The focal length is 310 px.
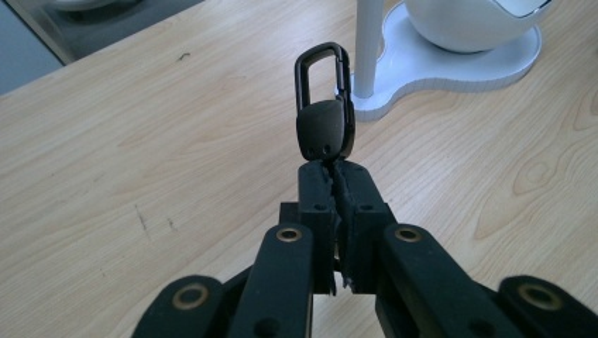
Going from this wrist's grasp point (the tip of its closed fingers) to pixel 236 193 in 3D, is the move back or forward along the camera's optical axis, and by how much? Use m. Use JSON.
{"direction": "forward", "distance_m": 0.162}

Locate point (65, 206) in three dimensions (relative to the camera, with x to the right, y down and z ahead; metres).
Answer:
(-0.219, 0.035, 0.285)

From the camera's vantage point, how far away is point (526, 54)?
316mm

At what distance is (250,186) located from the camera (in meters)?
0.28

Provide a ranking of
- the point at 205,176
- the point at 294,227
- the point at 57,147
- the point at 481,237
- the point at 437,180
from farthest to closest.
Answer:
the point at 57,147, the point at 205,176, the point at 437,180, the point at 481,237, the point at 294,227

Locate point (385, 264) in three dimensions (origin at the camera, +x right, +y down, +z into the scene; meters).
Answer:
(0.021, 0.023, 0.073)

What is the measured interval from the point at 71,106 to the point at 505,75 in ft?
1.57

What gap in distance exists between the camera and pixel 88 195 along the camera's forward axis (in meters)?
0.29

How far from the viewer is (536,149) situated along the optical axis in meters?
0.27

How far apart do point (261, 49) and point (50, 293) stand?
1.058ft

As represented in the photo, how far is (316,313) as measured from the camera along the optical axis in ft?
0.71

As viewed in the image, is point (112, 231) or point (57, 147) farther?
point (57, 147)

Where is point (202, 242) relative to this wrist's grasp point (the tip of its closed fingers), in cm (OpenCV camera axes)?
(-9.0, 5.4, 14.0)

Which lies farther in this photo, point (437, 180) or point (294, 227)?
point (437, 180)

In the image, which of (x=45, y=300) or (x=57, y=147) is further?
(x=57, y=147)

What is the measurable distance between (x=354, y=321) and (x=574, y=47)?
378mm

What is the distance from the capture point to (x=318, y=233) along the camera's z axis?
8.3cm

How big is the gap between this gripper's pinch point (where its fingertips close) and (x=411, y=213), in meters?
0.16

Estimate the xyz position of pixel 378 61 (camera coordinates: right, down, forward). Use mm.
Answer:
(86, -118, 332)

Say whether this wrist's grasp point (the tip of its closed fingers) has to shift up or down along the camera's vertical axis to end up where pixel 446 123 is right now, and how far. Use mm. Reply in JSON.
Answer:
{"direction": "up", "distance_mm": 52}

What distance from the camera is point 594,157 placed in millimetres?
262

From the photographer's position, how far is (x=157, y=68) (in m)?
0.38

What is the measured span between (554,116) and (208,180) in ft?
1.10

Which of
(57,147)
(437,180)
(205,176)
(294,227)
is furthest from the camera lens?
(57,147)

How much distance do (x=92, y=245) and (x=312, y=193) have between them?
0.26 metres

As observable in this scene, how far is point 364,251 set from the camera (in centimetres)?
8.2

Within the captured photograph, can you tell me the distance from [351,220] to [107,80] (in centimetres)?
40.7
